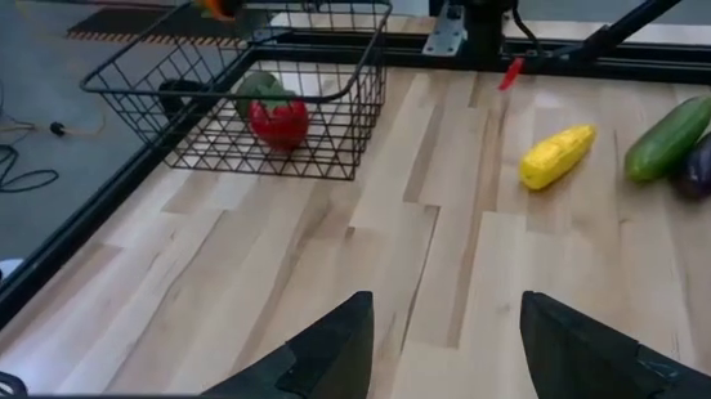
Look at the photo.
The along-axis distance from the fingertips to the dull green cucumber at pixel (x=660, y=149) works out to 330 mm.
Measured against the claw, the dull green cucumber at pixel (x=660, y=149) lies right.
